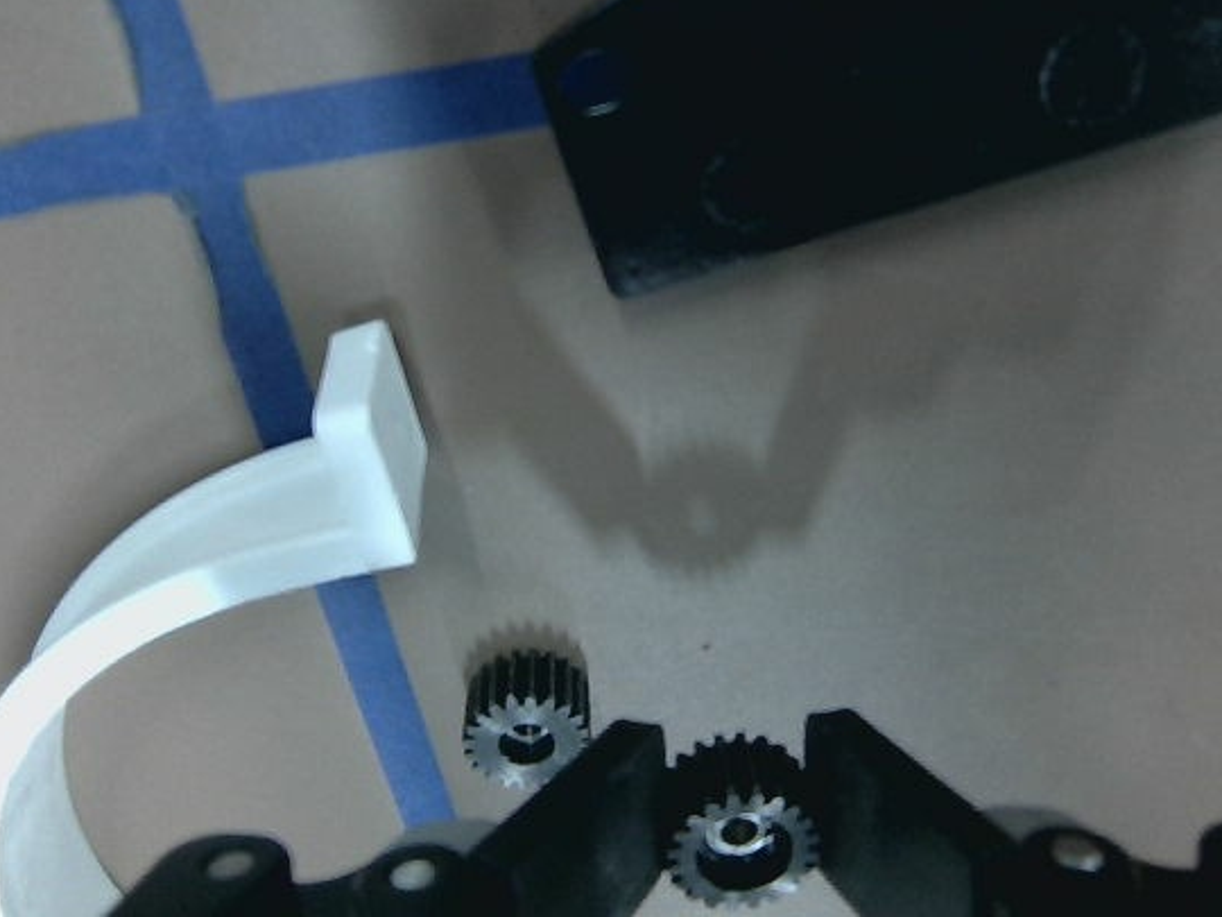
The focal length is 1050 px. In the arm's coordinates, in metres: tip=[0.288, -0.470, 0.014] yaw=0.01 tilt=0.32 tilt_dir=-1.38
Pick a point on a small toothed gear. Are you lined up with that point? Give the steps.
Small toothed gear: pixel (530, 718)
Going straight down, the gripper lands at: (712, 647)
Offset right in the image ≈ -0.032 m
Offset up in the image ≈ -0.003 m
Image right, in the arm's axes = (cos(yaw), sin(yaw)) = (cos(0.01), sin(0.01)) = (1.000, 0.010)
Image up, in the arm's axes = (-sin(yaw), cos(yaw)) = (-0.010, 1.000)
Move = offset right · image right + offset up · image up = -0.032 · (1.000, 0.010) + (-0.003) · (-0.010, 1.000) = (-0.032, -0.003) m
Goal = tip + move = (0.288, -0.470) + (-0.032, -0.003) = (0.256, -0.473) m
Length of the move = √((-0.032)² + (-0.003)²) = 0.032 m
Lined up (within 0.02 m)? 0.032 ≥ 0.02, so no
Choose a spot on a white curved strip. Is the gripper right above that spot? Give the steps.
White curved strip: pixel (313, 510)
Going straight down, the gripper lands at: (712, 647)
Offset right in the image ≈ -0.058 m
Offset up in the image ≈ 0.044 m
Image right, in the arm's axes = (cos(yaw), sin(yaw)) = (cos(0.01), sin(0.01)) = (1.000, 0.010)
Image up, in the arm's axes = (-sin(yaw), cos(yaw)) = (-0.010, 1.000)
Move = offset right · image right + offset up · image up = -0.058 · (1.000, 0.010) + 0.044 · (-0.010, 1.000) = (-0.058, 0.043) m
Goal = tip + move = (0.288, -0.470) + (-0.058, 0.043) = (0.230, -0.427) m
Length of the move = √((-0.058)² + 0.043²) = 0.072 m
Lined up (within 0.02 m)? 0.072 ≥ 0.02, so no
